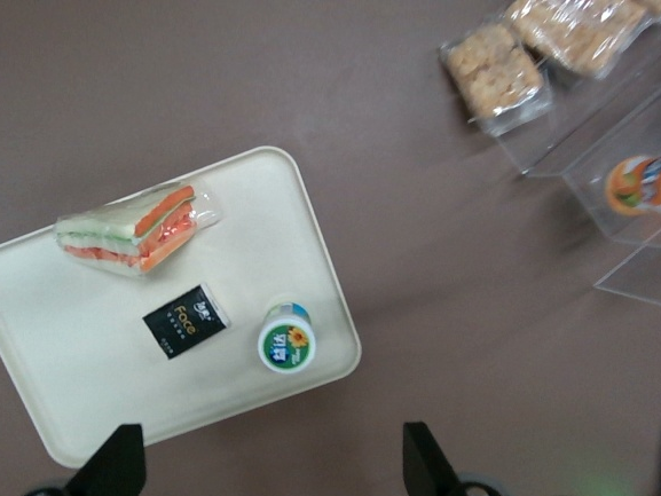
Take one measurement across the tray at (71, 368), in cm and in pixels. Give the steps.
Physical size ≈ 38.7 cm
Edge pixels: (6, 371), (327, 252)
Apparent size = √((327 - 6)² + (371 - 252)²) = 342 px
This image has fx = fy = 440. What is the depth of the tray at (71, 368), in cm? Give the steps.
Depth = focal length × physical size / apparent size = 440 × 38.7 / 342 = 49.8 cm
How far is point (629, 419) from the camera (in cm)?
52.2
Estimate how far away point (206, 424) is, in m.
0.514
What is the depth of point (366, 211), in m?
0.480
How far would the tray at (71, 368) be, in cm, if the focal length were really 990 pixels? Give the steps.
Depth = focal length × physical size / apparent size = 990 × 38.7 / 342 = 112.0 cm
